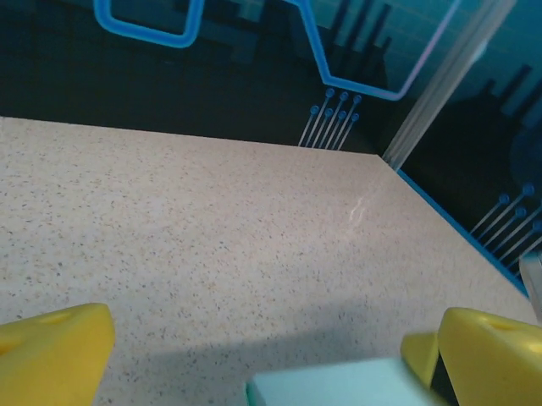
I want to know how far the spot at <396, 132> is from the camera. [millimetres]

797 mm

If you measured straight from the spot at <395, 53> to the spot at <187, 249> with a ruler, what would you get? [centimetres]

55.1 cm

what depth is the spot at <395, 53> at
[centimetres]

64.2 cm

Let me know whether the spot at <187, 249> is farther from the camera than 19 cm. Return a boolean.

true

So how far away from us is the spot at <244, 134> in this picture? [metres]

0.626 m

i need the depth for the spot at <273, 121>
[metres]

0.635 m

